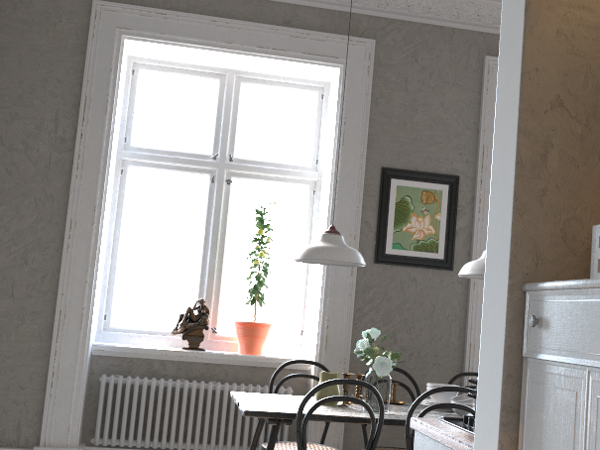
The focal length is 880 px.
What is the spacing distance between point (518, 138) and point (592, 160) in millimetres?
203

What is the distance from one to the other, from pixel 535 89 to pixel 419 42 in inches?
143

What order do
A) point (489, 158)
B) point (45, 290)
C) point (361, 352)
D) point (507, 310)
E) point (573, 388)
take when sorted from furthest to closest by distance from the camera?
point (489, 158) → point (45, 290) → point (361, 352) → point (507, 310) → point (573, 388)

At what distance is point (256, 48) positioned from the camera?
552cm

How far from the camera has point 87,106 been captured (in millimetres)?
5345

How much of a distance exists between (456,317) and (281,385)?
4.04ft

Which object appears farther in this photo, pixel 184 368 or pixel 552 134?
pixel 184 368

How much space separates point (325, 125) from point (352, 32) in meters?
0.66

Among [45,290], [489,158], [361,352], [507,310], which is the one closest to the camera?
[507,310]

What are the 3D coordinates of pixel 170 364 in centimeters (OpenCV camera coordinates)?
(-80, 86, 551)

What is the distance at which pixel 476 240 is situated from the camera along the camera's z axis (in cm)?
560

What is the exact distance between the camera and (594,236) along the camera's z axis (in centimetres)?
200

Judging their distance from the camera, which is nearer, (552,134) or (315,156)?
(552,134)

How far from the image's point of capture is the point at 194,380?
5.46 metres

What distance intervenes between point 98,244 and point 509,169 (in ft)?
11.7

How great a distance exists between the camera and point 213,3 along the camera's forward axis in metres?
5.54

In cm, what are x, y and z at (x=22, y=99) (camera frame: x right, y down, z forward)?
(-165, -75, 533)

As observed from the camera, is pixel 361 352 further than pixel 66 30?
No

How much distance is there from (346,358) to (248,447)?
0.82 meters

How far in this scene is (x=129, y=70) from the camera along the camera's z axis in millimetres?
5798

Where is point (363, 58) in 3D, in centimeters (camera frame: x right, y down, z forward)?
(41, -107, 561)

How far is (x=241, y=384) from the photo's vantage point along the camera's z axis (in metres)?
5.49

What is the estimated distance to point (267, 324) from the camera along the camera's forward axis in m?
5.55
